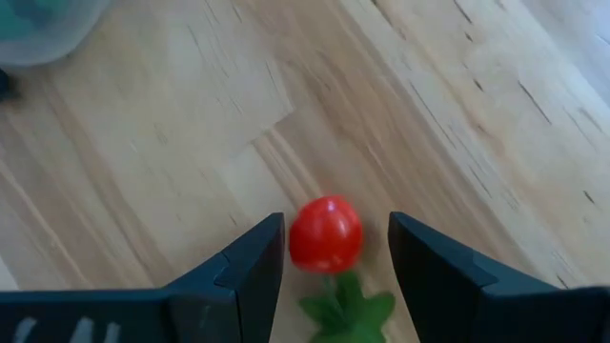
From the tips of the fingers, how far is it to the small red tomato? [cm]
Roughly 1.0 cm.
